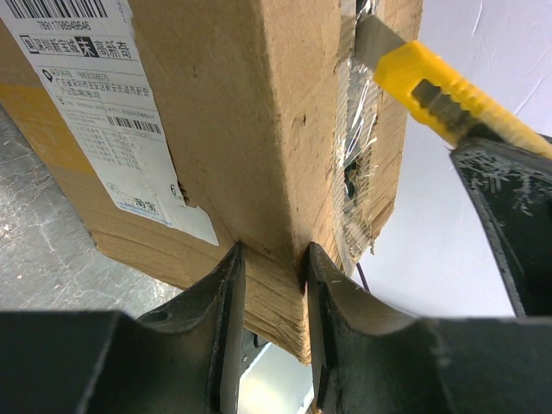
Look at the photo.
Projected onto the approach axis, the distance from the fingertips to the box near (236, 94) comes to 0.6 centimeters.
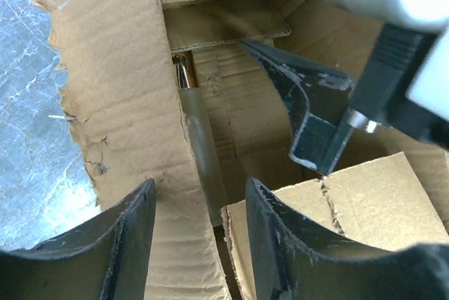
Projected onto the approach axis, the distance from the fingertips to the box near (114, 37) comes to 5.4 centimeters.
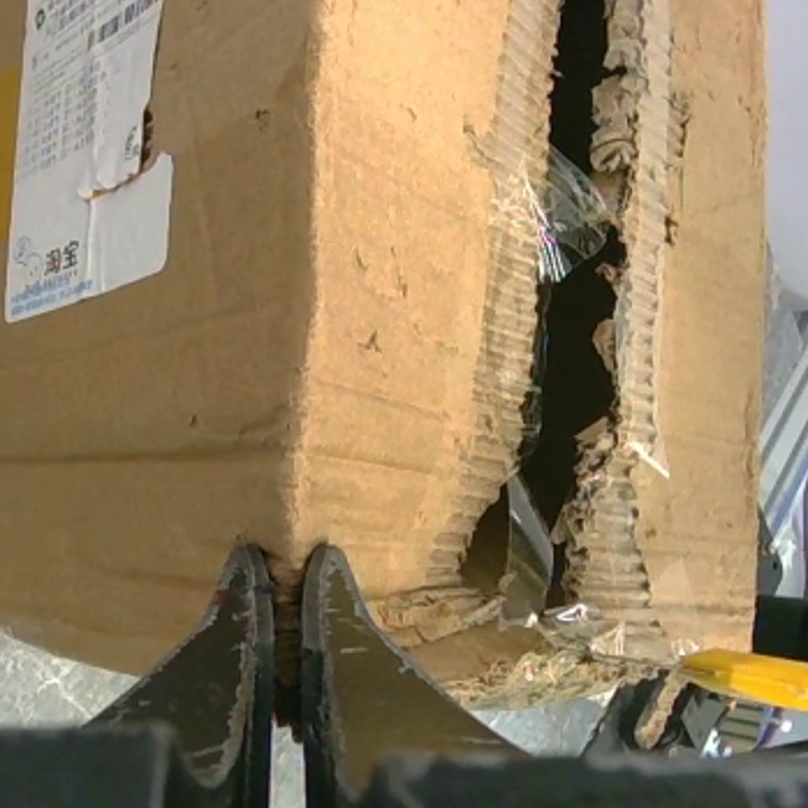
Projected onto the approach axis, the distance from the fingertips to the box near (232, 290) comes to 3.1 centimeters.
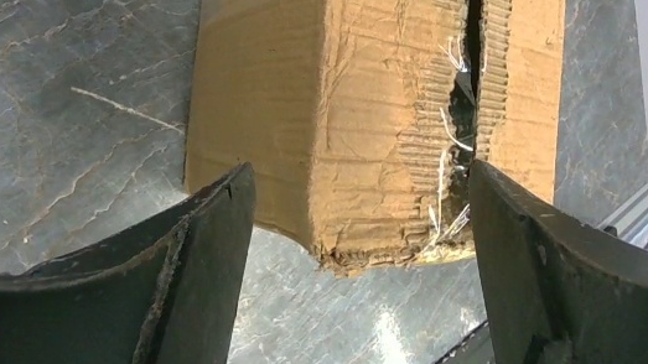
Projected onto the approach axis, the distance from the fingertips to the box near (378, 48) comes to 6.3 centimeters.
